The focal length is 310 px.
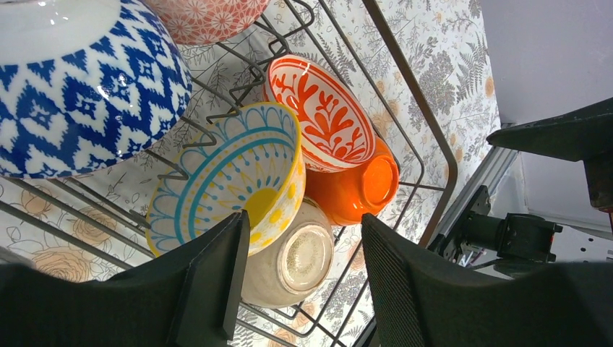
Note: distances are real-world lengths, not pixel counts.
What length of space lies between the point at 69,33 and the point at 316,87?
0.214m

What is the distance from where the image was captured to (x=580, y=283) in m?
0.033

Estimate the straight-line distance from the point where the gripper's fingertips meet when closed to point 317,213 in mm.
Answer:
117

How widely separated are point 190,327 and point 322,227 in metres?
0.191

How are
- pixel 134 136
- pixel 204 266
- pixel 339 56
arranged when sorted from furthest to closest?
pixel 339 56 → pixel 134 136 → pixel 204 266

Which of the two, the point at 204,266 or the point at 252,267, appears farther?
the point at 252,267

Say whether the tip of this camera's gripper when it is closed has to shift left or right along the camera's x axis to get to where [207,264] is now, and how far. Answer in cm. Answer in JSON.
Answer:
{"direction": "left", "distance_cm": 2.6}

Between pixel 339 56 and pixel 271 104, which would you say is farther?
pixel 339 56

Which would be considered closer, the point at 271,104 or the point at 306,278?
the point at 271,104

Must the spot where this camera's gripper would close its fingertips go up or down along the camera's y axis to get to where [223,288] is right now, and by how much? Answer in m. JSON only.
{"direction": "down", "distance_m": 0.018}

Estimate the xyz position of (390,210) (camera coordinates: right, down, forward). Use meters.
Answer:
(0.124, 0.050, 0.466)

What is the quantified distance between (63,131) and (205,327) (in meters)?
0.104

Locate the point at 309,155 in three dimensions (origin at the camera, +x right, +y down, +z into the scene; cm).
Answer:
(0.1, -1.7, 23.8)

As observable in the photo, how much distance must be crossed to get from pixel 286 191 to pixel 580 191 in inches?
35.07

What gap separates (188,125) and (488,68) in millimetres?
611

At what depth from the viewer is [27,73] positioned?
0.117 metres

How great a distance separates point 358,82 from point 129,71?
1.000ft

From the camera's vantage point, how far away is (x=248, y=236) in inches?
5.59

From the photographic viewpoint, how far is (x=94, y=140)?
5.35 inches

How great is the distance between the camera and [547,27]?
1.935ft

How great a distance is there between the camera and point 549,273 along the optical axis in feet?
0.120

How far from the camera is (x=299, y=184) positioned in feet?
0.583

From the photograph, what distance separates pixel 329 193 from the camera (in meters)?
0.306

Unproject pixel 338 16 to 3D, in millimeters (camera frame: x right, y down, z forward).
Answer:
(36, -189, 364)

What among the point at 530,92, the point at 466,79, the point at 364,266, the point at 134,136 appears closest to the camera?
the point at 134,136

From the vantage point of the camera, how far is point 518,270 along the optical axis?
1.622ft

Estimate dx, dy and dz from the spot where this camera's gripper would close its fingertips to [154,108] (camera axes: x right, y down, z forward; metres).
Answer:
(-0.073, -0.052, 0.001)
